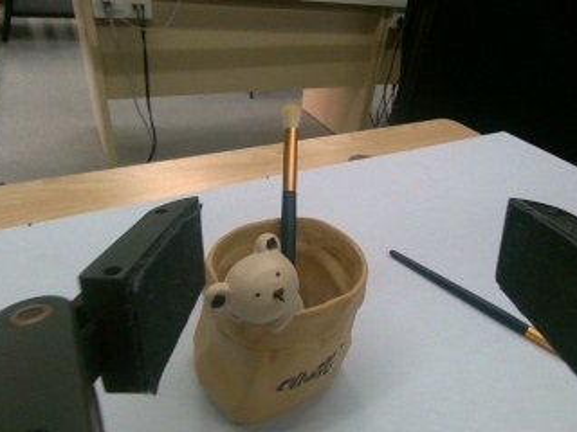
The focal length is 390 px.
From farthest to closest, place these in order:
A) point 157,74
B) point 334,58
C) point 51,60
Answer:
point 51,60
point 334,58
point 157,74

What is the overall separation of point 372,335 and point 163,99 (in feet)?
7.699

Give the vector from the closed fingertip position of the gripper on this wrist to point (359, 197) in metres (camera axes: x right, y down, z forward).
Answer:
(0.054, -0.020, 0.270)

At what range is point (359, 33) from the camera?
1703 millimetres

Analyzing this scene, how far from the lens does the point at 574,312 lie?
72 millimetres

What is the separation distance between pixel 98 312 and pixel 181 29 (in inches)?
58.93

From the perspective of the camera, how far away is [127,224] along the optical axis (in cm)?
31.4

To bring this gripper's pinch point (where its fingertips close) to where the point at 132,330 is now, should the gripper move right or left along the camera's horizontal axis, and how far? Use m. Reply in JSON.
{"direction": "left", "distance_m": 0.045}

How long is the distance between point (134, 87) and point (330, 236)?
4.595 ft

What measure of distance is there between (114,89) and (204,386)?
1.425m

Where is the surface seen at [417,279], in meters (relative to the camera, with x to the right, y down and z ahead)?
(0.098, 0.049, 0.293)

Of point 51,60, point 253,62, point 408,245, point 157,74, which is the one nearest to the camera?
point 408,245

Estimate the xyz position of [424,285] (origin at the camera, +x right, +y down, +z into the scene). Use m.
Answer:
(0.103, 0.052, 0.289)

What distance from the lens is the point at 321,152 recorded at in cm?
49.4

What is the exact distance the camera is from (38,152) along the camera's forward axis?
1.743 m

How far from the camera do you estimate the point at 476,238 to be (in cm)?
34.3

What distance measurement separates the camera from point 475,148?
0.503m

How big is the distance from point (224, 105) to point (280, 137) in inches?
19.59

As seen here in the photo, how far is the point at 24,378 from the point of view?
5.4cm

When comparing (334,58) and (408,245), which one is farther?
(334,58)

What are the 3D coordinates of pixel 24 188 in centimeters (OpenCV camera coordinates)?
(-24.4, -2.6, 37.4)

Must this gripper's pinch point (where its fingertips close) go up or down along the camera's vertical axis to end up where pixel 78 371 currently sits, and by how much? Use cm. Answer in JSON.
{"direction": "down", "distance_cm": 1.9}

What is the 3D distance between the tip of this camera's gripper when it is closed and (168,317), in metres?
0.053

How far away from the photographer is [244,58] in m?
1.541

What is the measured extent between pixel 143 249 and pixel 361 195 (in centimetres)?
32.3

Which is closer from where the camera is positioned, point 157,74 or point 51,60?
point 157,74

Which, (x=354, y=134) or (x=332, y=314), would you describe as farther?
(x=354, y=134)
